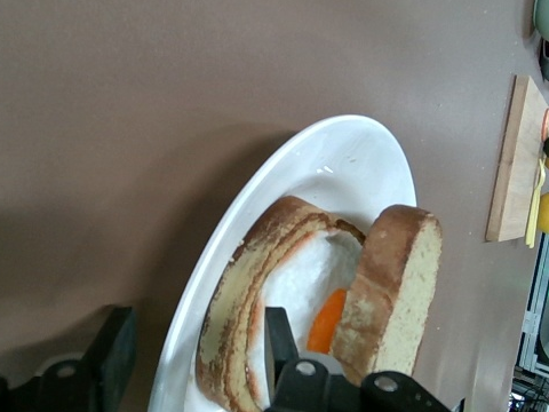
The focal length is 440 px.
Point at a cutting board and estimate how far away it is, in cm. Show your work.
Pixel: (522, 151)
Edges: (506, 239), (535, 85)
Size in the image = √((535 − 506)² + (239 − 85)²) = 157 px
Actual size ≈ 23.5 cm
Depth = focal length × actual size ÷ size in the image = 440 × 23.5 ÷ 157 = 65.9 cm
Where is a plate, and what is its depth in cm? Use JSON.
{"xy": [343, 164], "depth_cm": 22.1}
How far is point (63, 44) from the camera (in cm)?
13.2
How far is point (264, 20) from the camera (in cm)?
19.9
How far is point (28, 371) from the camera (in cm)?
13.9
